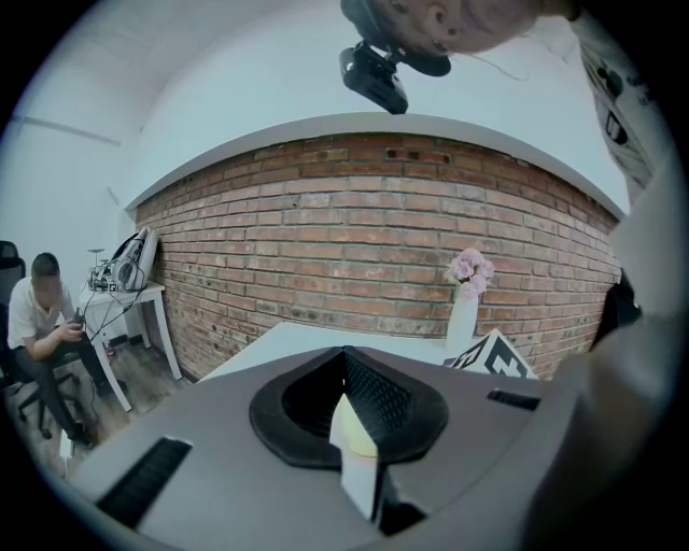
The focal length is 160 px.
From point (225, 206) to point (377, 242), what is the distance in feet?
2.221

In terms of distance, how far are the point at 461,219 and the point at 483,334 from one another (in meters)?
0.415

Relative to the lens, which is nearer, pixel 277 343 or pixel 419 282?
pixel 277 343

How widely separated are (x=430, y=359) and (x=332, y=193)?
60.5 cm

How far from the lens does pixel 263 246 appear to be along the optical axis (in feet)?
1.911

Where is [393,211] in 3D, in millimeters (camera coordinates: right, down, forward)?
(157, -194, 486)

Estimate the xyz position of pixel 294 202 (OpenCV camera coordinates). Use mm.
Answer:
(-178, -251, 544)

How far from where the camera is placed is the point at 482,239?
1.431ft

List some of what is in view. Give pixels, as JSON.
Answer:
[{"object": "seated person", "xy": [43, 323]}]

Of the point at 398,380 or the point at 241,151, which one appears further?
the point at 241,151

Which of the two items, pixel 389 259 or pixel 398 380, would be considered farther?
pixel 389 259

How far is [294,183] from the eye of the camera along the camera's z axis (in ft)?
1.762

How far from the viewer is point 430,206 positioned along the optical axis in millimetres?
462

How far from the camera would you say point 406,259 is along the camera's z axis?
0.492m

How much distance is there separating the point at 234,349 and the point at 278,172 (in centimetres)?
82.2

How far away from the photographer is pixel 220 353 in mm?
690

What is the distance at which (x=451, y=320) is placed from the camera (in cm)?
41.3

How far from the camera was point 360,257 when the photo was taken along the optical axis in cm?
51.9
